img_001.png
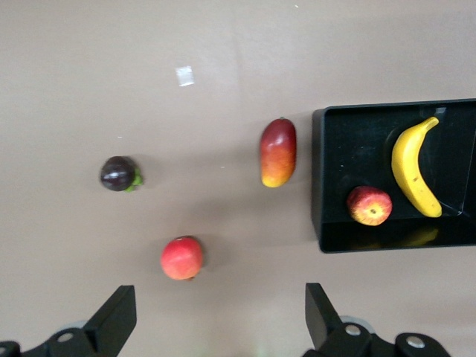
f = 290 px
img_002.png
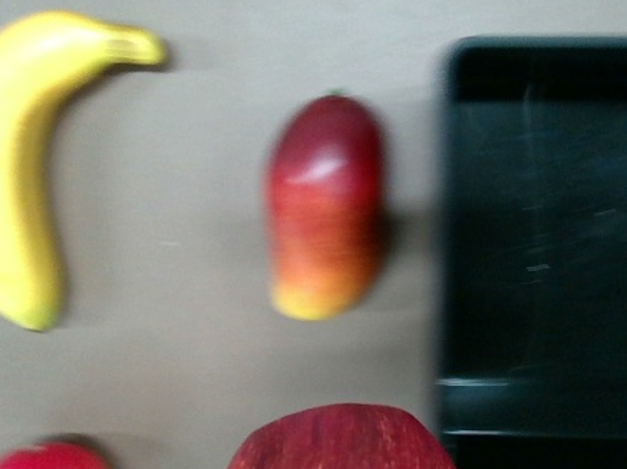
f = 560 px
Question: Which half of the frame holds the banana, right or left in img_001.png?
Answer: Right

